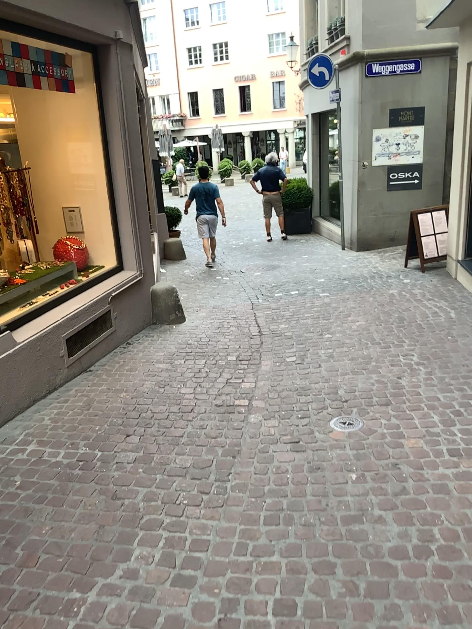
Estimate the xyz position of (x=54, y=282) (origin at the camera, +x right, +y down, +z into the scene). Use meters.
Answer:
(-1.59, -0.22, 4.60)

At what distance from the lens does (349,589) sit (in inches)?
78.5

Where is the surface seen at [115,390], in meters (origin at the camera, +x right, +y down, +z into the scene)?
(-0.90, 0.63, 3.96)

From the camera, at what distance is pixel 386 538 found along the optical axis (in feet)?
7.41

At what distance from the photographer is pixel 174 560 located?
2.21 m

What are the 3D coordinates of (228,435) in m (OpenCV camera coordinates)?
(-0.04, 0.79, 3.27)

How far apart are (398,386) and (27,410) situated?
8.64ft

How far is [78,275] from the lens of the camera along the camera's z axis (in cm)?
489

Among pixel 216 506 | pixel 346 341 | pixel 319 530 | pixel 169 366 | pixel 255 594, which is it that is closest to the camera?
pixel 255 594

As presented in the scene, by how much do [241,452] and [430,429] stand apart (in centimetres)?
114

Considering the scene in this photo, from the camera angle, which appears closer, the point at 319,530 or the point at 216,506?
the point at 319,530

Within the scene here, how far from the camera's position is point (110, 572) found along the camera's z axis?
84.6 inches

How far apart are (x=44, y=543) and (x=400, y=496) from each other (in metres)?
1.67

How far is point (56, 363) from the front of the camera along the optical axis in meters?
3.95

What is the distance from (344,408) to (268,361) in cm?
108

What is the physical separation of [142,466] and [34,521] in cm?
63

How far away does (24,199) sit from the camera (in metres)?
4.72

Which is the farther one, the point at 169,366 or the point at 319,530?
the point at 169,366

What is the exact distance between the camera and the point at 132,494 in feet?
8.76

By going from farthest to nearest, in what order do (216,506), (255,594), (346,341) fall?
(346,341) → (216,506) → (255,594)

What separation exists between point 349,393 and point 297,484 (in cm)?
121

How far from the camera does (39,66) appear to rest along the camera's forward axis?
3.93 meters
